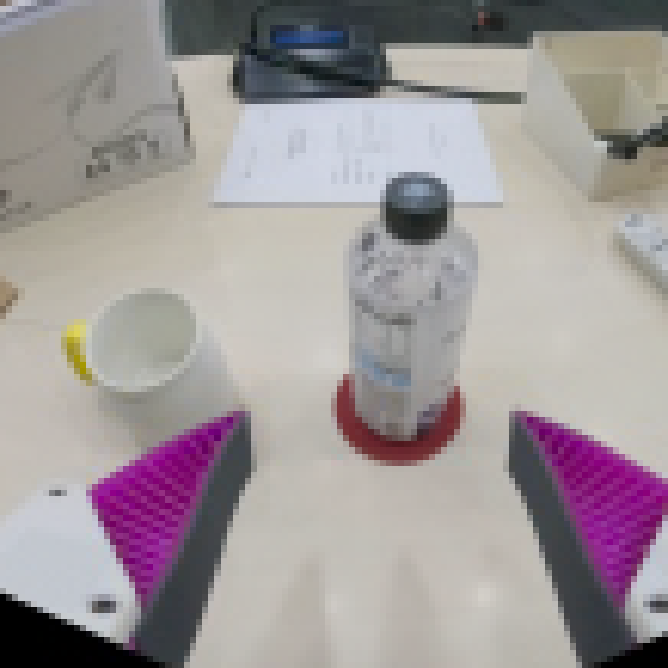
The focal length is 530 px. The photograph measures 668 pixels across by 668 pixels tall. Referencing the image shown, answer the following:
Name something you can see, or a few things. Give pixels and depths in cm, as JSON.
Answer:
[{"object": "tabletop", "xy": [309, 548], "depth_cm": 32.5}]

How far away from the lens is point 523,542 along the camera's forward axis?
31.4 centimetres

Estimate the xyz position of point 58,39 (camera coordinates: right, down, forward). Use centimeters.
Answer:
(-26.5, -25.2, 39.1)

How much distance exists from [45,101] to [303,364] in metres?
0.35

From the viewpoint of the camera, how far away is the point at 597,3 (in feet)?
4.81

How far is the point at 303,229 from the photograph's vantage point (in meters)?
0.50

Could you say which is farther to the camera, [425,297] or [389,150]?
[389,150]

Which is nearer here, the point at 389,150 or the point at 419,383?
the point at 419,383

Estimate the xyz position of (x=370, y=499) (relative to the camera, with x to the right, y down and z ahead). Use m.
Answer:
(0.022, 0.111, 0.344)

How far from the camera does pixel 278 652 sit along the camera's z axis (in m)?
0.28

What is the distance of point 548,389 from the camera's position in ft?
1.25

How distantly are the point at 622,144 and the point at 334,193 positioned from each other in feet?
0.97

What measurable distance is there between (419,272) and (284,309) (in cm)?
21.9

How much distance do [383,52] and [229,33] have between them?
134.1 centimetres

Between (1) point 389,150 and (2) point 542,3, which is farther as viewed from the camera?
(2) point 542,3

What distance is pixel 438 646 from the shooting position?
10.98 inches

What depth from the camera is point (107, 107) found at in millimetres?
470

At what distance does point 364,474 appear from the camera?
13.97 inches
